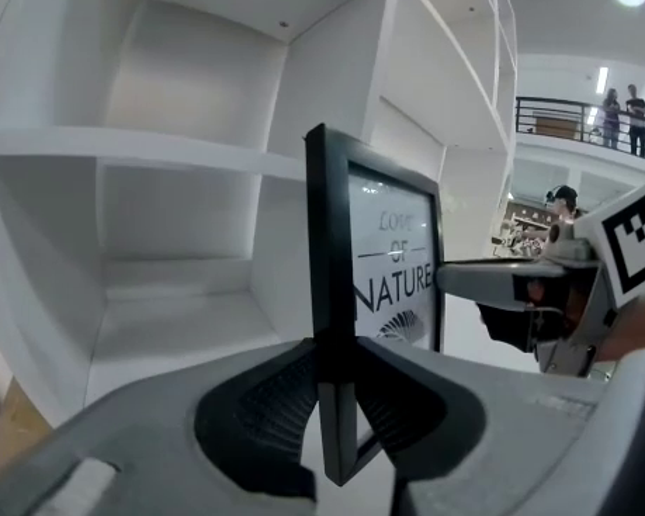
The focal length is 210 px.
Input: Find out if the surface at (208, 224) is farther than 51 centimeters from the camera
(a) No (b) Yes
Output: (a) No
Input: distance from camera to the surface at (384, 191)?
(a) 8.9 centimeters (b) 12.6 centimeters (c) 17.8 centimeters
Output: (b) 12.6 centimeters
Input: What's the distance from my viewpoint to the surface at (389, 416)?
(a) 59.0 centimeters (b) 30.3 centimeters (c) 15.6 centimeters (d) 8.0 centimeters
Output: (d) 8.0 centimeters
